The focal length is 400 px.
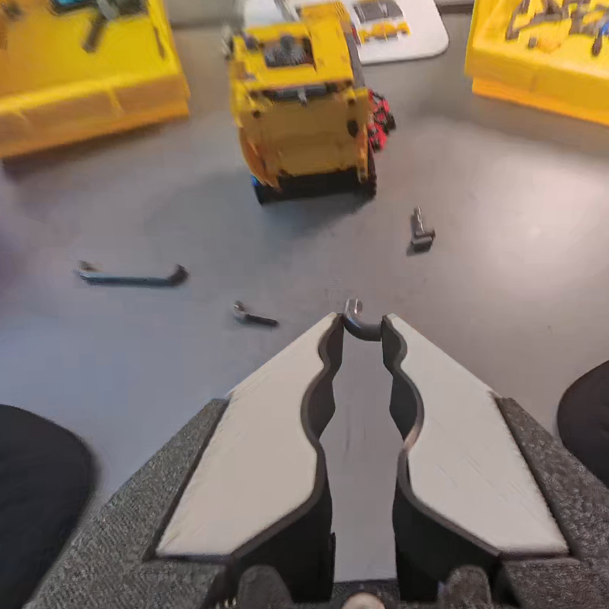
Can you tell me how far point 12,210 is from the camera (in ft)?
1.412

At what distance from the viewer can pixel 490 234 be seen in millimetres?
330

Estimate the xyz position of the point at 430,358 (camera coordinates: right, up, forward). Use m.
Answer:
(0.035, -0.015, 0.104)

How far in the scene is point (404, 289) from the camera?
0.314m

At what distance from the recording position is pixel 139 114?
1.445 feet

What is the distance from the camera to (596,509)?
5.8cm

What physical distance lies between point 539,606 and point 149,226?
1.307ft

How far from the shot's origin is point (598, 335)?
0.867ft

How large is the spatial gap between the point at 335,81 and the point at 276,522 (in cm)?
29.4

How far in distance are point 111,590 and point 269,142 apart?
1.014ft

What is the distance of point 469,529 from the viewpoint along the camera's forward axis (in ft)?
0.190

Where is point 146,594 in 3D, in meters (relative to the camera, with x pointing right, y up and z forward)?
(-0.022, -0.042, 0.057)

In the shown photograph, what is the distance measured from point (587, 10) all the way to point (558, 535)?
62.8 cm

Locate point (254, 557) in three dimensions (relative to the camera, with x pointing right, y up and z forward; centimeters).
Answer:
(-0.7, -4.0, 6.0)

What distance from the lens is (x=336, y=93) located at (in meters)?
0.294

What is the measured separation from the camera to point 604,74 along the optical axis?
1.098ft
